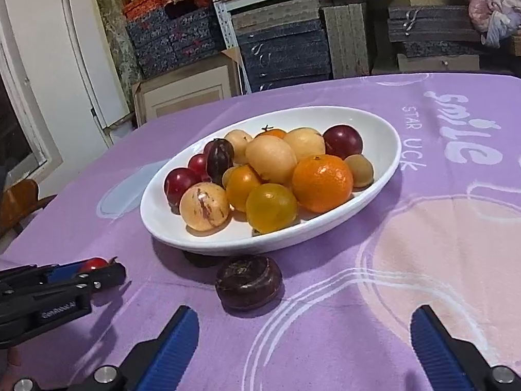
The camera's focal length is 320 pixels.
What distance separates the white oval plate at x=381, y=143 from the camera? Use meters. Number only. 0.296
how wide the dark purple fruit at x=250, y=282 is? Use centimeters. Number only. 4.4
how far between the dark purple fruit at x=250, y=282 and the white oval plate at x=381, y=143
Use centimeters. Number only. 19.1
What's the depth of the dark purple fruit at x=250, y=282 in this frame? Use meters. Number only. 0.191
